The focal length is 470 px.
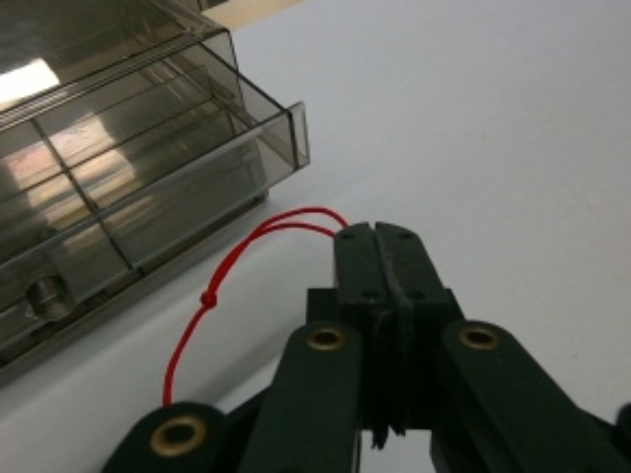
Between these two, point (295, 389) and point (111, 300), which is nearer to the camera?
point (295, 389)

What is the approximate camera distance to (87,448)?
19.8cm

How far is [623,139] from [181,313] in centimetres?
28.3

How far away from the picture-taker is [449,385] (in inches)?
2.65

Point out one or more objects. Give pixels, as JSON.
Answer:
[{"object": "thin red string", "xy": [224, 265]}]

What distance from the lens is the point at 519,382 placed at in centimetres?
6.1

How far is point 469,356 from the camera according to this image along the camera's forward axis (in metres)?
0.067

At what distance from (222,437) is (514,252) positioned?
8.49 inches

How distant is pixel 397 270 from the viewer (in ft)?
0.297

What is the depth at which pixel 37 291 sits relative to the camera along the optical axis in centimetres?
14.1

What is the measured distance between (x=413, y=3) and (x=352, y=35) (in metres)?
0.079

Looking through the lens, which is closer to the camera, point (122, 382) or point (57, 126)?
point (57, 126)

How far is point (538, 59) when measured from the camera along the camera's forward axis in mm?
350

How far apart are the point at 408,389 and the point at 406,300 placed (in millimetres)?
16

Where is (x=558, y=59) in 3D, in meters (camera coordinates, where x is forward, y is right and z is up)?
(0.348, 0.185, 0.135)

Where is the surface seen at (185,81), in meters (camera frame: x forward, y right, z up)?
(0.210, -0.058, 0.069)

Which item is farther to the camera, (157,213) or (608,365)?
(608,365)

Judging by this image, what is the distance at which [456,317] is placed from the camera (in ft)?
0.270
